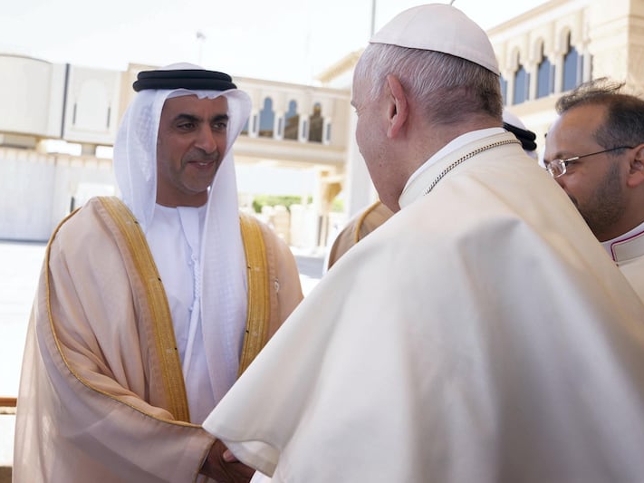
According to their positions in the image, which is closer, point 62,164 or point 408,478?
point 408,478

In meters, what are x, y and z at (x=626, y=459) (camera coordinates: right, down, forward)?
(0.39, 0.28, 0.86)

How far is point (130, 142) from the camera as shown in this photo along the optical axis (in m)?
2.10

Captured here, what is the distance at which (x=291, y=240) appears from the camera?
27890 mm

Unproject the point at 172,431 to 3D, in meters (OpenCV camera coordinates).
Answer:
(-0.35, 0.45, 1.59)

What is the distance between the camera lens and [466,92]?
1.10 metres

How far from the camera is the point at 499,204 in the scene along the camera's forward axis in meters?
0.93

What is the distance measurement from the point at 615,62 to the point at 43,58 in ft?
75.8

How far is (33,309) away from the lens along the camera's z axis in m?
1.80

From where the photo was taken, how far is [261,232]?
2.17 m

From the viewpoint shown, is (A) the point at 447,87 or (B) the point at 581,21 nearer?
(A) the point at 447,87

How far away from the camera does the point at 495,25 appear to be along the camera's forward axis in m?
13.0

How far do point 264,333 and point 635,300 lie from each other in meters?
1.14

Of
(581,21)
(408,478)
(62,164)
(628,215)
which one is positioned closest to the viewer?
(408,478)

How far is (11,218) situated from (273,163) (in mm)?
9411

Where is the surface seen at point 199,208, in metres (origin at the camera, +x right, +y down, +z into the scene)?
(-0.39, -0.10, 2.12)

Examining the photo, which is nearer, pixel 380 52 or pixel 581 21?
pixel 380 52

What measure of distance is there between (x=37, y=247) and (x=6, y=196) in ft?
10.8

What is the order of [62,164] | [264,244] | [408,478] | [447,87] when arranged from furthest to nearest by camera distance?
[62,164]
[264,244]
[447,87]
[408,478]

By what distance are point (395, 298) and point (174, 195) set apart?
1.36 meters

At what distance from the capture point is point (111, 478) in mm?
1685

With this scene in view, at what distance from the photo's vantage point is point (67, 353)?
1656 mm

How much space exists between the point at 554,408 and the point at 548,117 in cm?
1157
